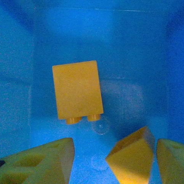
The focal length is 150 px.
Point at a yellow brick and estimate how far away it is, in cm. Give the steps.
Position in the image: (131, 158)
Endpoints: (114, 174), (154, 150)
Span in the image = sqrt((154 - 114)**2 + (174 - 150)**2) = 47 px
Real span ~ 3.0 cm
Distance = focal length * real span / span in the image = 150 * 3.0 / 47 = 9.6 cm
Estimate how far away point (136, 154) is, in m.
0.093
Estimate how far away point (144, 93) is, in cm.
13.8
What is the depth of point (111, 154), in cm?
9.6
